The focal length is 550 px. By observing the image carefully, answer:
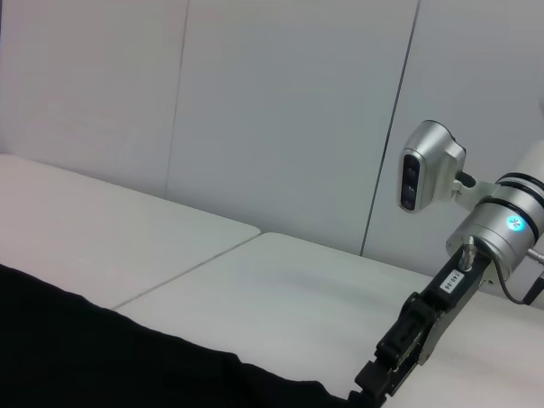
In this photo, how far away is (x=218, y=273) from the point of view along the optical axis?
709 mm

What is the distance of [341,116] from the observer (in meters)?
0.887

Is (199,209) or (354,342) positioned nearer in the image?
(354,342)

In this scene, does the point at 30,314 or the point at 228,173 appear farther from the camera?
the point at 228,173

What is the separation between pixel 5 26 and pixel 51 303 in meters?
0.719

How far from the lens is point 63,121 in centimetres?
105.2

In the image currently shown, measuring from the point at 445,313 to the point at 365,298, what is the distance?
0.261 m

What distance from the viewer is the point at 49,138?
3.506 feet

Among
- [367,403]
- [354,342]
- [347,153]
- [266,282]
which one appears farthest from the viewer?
[347,153]

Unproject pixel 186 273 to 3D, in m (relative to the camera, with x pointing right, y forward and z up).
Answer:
(-0.107, 0.692, -0.088)

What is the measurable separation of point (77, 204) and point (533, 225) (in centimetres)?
67.0

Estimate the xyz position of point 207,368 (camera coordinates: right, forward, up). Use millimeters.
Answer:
(-56, 475, -142)

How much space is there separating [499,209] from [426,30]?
0.424 meters

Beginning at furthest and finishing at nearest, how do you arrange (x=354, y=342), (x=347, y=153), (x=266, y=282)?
(x=347, y=153) > (x=266, y=282) > (x=354, y=342)

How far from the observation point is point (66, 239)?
73.3cm

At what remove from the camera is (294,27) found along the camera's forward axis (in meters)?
0.890

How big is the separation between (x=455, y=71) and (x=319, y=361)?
0.504 m

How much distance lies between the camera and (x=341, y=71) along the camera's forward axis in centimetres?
87.7

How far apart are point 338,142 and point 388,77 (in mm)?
128

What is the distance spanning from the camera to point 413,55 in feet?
2.746

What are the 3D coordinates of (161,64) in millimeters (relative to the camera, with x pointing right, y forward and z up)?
(-194, 973, 247)

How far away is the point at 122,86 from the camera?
100.2cm

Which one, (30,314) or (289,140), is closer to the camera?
(30,314)
